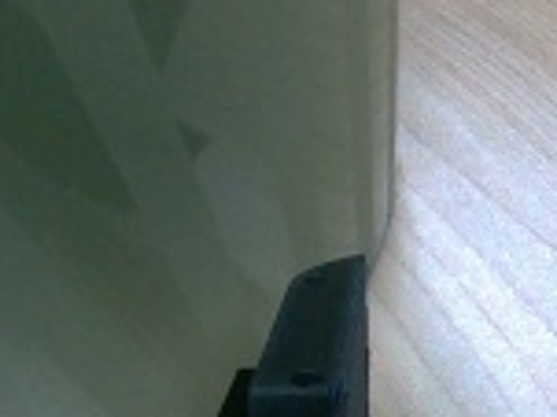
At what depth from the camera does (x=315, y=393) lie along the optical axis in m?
0.073

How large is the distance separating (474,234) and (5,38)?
4.60 inches

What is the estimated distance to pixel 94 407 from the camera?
4.74 inches

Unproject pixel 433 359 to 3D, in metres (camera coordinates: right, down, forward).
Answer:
(0.031, 0.030, 0.152)

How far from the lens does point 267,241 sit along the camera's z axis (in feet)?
0.356

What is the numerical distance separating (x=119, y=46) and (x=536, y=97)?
131 mm

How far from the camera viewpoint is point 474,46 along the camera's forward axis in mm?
202

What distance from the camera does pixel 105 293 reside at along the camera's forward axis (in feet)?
0.338

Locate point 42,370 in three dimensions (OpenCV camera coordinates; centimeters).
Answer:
(-3.0, 2.1, 10.8)

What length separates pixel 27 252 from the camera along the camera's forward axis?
91 millimetres

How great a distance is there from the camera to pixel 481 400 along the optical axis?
0.145 meters

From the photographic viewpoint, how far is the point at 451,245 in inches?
6.61

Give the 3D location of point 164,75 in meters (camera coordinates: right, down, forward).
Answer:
(-0.011, -0.014, 0.088)

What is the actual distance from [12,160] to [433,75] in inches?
5.38

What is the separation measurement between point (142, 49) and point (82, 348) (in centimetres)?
4.4

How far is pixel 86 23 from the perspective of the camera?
0.077 meters
